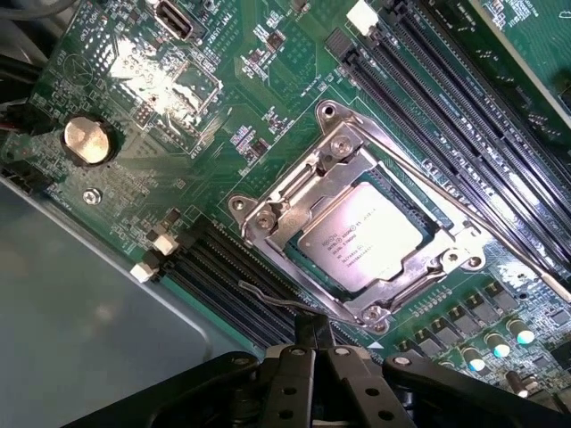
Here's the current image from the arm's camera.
> In the camera's frame, with x right, y up, z backward, what is the (x, y, z) position of the cpu in cm?
[3.7, -0.9, -15.2]
> Estimate the camera-relative 3D coordinates of the coin battery. Units: cm. Axes: x right, y up, z backward.
[-8.5, 3.3, -14.9]
